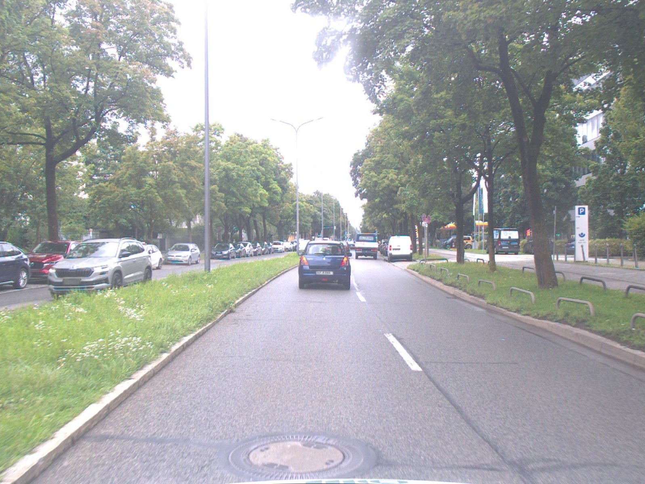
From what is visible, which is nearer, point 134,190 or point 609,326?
point 609,326

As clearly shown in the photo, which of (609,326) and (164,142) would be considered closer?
(609,326)

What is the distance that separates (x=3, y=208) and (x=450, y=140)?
30.2 meters

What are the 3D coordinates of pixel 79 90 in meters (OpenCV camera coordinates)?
(-12.97, -7.71, 34.64)

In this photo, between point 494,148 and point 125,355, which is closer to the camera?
point 125,355

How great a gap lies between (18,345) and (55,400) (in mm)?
2008

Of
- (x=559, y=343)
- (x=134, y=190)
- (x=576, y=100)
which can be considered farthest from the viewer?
(x=134, y=190)

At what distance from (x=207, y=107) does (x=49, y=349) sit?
1315cm

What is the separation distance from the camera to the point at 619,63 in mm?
10233

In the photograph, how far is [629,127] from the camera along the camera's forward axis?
3481 cm

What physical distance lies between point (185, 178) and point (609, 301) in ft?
124

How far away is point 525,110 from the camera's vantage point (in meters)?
20.8

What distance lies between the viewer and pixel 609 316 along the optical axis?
35.6 ft

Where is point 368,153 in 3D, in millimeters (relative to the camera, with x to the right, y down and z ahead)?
(4520, -8271, 63953)

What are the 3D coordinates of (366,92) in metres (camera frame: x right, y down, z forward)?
(1.20, -3.86, 17.62)

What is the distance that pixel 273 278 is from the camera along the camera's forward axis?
24284mm

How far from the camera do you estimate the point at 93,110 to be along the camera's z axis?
29.8m

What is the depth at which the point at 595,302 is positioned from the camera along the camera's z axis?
13.8 meters

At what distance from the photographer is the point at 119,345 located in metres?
7.18

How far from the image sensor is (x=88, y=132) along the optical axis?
3392 cm

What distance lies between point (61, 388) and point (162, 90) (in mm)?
27916

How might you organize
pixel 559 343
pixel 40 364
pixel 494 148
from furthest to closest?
pixel 494 148, pixel 559 343, pixel 40 364

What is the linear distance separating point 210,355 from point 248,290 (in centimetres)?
920
